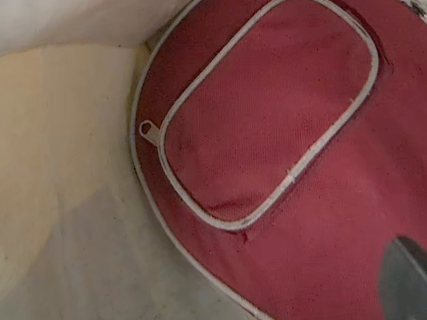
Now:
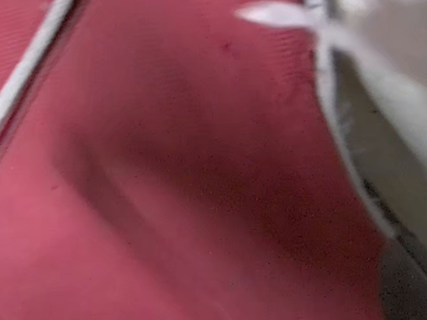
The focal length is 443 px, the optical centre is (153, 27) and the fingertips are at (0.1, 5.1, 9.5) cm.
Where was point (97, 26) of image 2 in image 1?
[368, 128]
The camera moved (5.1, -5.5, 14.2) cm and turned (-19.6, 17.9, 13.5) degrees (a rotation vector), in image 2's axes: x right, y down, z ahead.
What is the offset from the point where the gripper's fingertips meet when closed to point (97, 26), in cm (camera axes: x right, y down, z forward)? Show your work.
Same point in image 1: (368, 128)
Lens distortion: small
Corrected for the turn = (368, 128) rotated by (19.6, -17.9, -13.5) degrees = (213, -60)
Parallax in x = 213 - 97 = 116 px
Pixels from centre = 213 - 153 = 60 px
Depth = (focal length × move right - pixels from centre × move ahead) / parallax = (443 × 5.1 - 60 × 14.2) / 116 = (2259.3 - 852) / 116 = 1407.3 / 116 = 12.1 cm
Right of the camera = (x - centre x) × depth / focal length = (97 - 153) × 12.1 / 443 = -1.5 cm
Down from the camera = (y - centre y) × depth / focal length = (26 - 27) × 12.1 / 443 = 0.0 cm
Offset = (right, down, depth) - fingertips = (-1.5, 0.0, 12.1) - (0.1, 5.1, 9.5) = (-1.6, -5.1, 2.6) cm
Between the fingers? no
